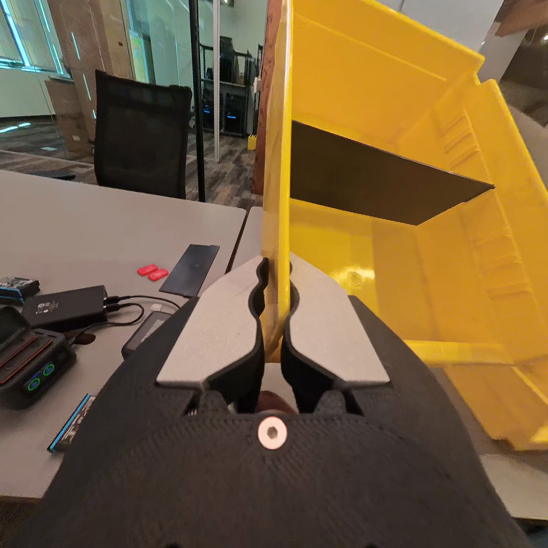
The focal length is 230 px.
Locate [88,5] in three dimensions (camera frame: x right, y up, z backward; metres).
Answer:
(-1.875, 2.713, -2.326)

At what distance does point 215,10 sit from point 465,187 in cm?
434.4

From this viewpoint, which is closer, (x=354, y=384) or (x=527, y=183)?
(x=354, y=384)

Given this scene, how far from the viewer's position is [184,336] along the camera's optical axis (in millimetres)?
76

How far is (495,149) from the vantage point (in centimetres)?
20.6

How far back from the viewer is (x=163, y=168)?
95.1 centimetres

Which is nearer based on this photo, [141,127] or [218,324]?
[218,324]

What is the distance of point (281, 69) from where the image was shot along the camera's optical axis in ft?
0.497

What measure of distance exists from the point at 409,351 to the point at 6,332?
0.414 m

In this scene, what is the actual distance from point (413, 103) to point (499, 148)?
4.20 inches

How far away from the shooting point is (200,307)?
0.088m

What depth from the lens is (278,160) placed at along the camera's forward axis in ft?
0.409

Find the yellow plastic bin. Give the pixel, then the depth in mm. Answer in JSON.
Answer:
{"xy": [385, 89], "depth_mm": 248}

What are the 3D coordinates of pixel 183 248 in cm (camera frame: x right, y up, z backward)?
(-22.3, 6.3, -57.1)

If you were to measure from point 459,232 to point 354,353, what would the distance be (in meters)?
0.224

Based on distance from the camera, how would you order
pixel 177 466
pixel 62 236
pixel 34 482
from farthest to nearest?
pixel 62 236 → pixel 34 482 → pixel 177 466

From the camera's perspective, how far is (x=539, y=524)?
251 millimetres

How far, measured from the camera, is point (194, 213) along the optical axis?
2.388ft
